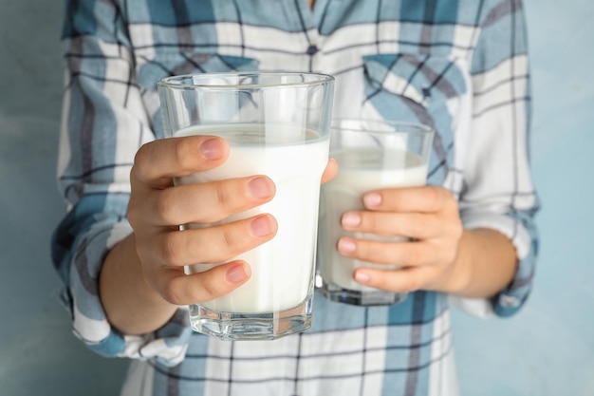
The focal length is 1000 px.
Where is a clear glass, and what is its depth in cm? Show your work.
Location: (270, 150)
Edges: (251, 72), (272, 338)
Size in the image = √((272 − 251)² + (338 − 72)²) = 267 px
Actual size ≈ 13.3 cm
Distance from the camera = focal length × actual size / size in the image = 1000 × 13.3 / 267 = 49.8 cm
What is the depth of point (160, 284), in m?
0.532
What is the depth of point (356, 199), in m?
0.609
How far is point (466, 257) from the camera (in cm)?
71.7
